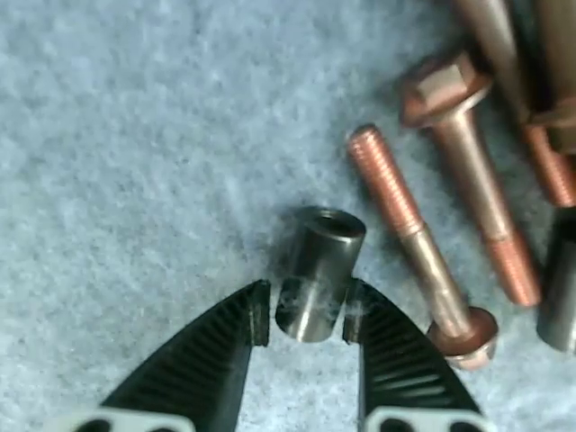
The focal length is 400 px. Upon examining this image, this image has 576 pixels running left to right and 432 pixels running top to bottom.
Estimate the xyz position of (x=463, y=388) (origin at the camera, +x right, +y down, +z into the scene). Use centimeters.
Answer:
(3.4, 3.5, 8.4)

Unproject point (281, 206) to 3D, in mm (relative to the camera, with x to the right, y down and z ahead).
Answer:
(-5, -3, 110)

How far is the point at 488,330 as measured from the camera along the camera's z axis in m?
0.113

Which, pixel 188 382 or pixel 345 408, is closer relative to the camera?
pixel 188 382

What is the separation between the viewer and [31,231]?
0.376ft

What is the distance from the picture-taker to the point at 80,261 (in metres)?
0.119

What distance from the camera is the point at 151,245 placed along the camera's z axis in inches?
4.56

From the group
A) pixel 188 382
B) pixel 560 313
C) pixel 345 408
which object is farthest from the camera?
pixel 345 408

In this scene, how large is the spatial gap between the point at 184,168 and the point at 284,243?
0.034 meters

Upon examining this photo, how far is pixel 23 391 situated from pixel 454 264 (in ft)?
0.495

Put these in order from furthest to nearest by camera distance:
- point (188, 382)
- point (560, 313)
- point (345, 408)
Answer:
point (345, 408)
point (560, 313)
point (188, 382)

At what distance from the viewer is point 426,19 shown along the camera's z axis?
0.298ft

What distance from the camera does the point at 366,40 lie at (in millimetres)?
93

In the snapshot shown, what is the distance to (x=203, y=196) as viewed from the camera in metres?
0.109

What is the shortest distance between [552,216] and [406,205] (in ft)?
0.138

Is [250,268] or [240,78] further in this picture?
[250,268]

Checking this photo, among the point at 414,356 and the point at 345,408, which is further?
the point at 345,408

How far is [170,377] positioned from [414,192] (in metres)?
0.074

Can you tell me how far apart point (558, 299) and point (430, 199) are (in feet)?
0.143

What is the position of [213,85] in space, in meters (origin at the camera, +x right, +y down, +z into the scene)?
(-0.020, -0.031, 0.097)

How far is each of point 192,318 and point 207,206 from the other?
3.9cm

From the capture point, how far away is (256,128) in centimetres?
10.1

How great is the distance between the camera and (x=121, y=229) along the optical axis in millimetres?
114
